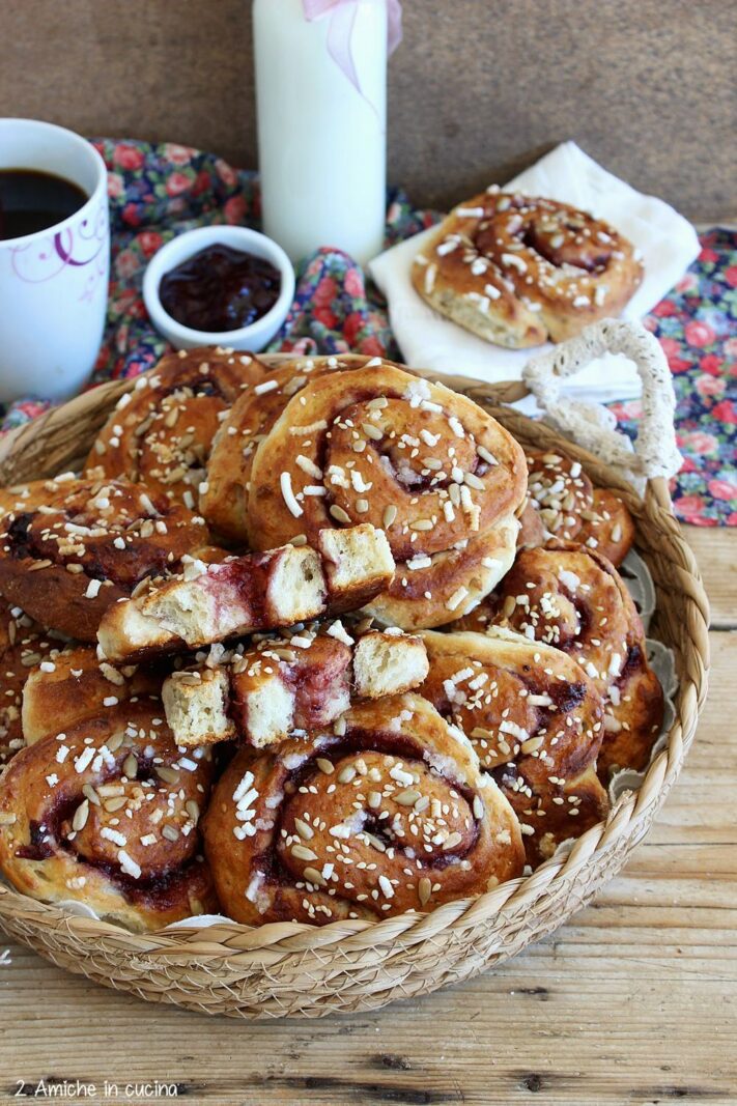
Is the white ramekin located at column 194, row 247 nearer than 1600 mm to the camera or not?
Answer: yes
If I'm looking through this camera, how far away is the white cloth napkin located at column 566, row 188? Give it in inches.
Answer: It's about 33.9 in away.
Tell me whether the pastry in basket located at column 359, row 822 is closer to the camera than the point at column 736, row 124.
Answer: yes
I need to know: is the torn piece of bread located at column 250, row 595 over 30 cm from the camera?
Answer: yes
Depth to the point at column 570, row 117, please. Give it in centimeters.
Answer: It's roughly 86.8 cm from the lens.
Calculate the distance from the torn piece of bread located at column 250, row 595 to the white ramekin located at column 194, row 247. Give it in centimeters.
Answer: Around 30.0 cm, point to point.
